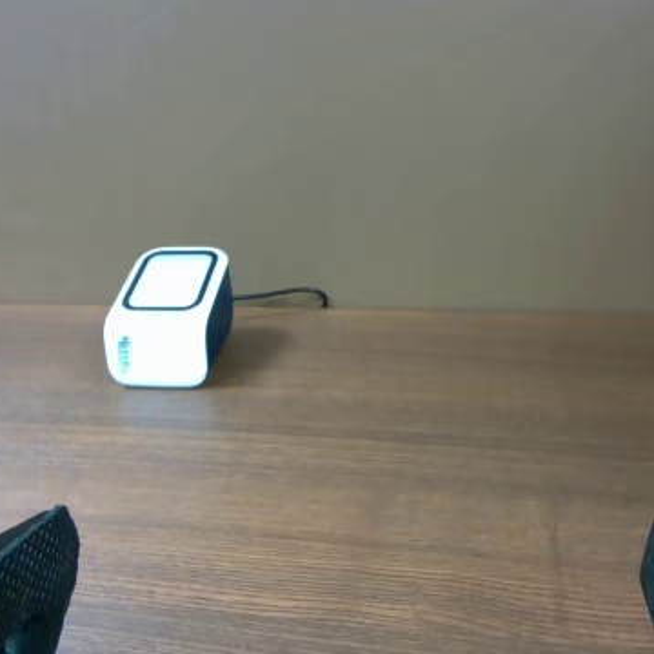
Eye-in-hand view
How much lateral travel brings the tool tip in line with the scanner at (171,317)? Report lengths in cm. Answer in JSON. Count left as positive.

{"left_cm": 16.0}

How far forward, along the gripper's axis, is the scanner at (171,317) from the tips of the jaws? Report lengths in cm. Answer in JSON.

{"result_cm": 37.7}

